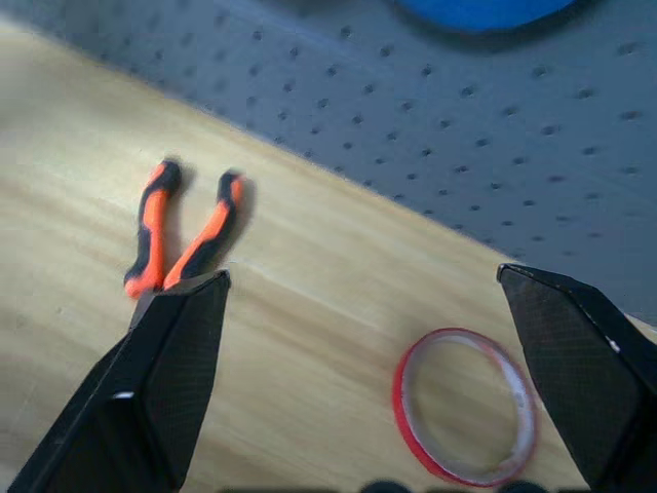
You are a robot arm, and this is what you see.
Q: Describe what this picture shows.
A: Two black gripper fingers reach over a light wooden surface holding a hand tool with two handles and a ring-shaped roll of tape, with a grey dotted surface and part of a blue object beyond.
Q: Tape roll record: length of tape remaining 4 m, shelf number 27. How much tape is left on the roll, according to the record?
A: The roll has 4 m of tape remaining.
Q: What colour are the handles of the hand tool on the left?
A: Orange and black.
Q: Which is nearest the camera out of the surface at (554,16) and the red tape roll @ (466,421)?
A: the surface at (554,16)
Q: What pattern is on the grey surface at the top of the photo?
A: It has rows of small dark dots.
